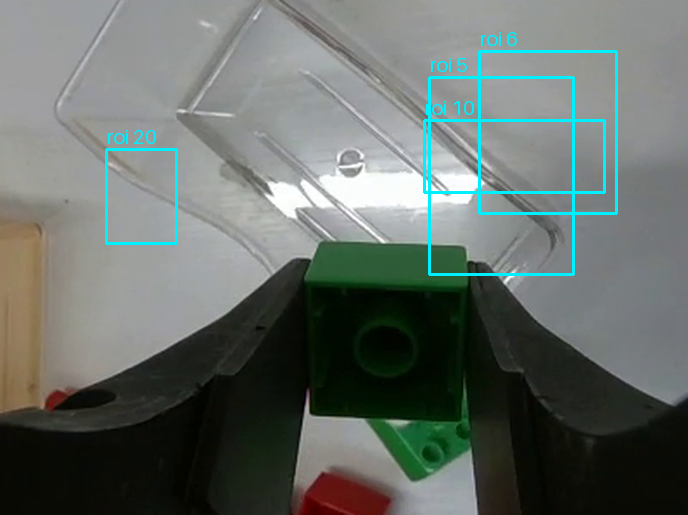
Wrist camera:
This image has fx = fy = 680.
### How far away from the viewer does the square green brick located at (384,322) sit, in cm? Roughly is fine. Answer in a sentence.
In this image, the depth of the square green brick located at (384,322) is roughly 13 centimeters.

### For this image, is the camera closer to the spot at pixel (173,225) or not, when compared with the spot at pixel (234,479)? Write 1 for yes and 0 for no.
0

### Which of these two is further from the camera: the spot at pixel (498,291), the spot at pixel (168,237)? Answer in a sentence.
Between the spot at pixel (498,291) and the spot at pixel (168,237), the one lying at greater depth is the spot at pixel (168,237).

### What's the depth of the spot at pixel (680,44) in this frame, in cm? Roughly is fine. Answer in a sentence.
From the viewpoint of this photo, the spot at pixel (680,44) is 22 centimeters away.

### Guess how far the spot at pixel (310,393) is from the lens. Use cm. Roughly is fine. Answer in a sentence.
The spot at pixel (310,393) is at a depth of 14 centimeters.

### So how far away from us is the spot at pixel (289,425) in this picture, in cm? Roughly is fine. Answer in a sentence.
Seen from the camera, the spot at pixel (289,425) lies at a depth of 12 centimeters.

